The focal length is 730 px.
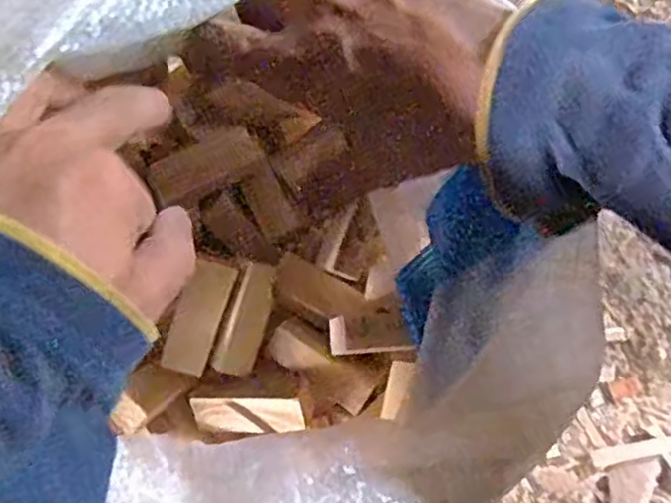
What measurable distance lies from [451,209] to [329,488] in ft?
0.416

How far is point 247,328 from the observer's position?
0.334 m

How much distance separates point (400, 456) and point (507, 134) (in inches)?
4.76

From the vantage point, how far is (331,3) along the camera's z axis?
28.4 centimetres

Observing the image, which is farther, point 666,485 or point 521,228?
point 666,485

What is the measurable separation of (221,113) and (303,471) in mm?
180

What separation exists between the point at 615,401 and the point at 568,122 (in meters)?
0.324

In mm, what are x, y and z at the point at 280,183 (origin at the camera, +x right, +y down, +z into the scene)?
(-27, -33, 360)

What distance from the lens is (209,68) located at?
350 millimetres

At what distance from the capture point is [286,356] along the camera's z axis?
33.8cm

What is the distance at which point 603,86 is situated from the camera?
235mm

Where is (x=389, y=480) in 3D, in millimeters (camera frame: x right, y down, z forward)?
(19, 82, 262)

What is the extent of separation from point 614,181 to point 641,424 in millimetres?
318

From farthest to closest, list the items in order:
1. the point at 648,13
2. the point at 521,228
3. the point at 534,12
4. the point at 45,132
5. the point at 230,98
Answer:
the point at 648,13
the point at 230,98
the point at 521,228
the point at 534,12
the point at 45,132

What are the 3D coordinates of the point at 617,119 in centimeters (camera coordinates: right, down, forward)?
(9.0, -4.2, 23.4)

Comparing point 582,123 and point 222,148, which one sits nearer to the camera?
point 582,123

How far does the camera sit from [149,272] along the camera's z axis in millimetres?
254

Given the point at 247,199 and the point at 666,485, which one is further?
the point at 666,485

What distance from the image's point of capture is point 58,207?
0.214 metres

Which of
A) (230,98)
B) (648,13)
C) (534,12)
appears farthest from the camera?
(648,13)

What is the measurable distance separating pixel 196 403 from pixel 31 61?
0.545 feet

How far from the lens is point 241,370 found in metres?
0.332

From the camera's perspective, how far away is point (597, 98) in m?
0.235
